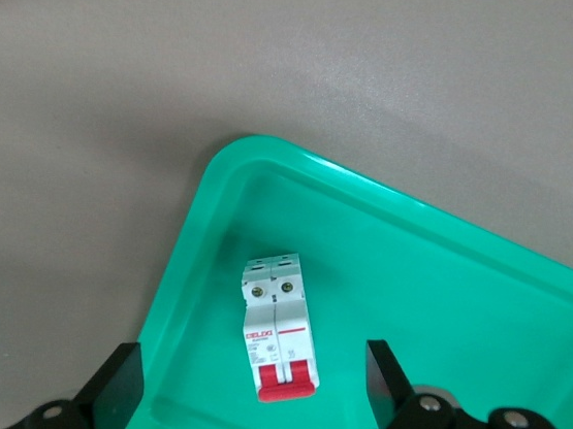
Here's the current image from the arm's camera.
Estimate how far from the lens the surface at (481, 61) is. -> About 24.2 centimeters
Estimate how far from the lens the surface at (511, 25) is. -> About 23.6 centimeters
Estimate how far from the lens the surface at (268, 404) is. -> About 30.3 centimeters
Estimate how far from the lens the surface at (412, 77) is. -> About 24.4 centimeters
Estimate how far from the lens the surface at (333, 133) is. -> About 25.3 centimeters
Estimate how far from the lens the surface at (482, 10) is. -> About 23.4 centimeters
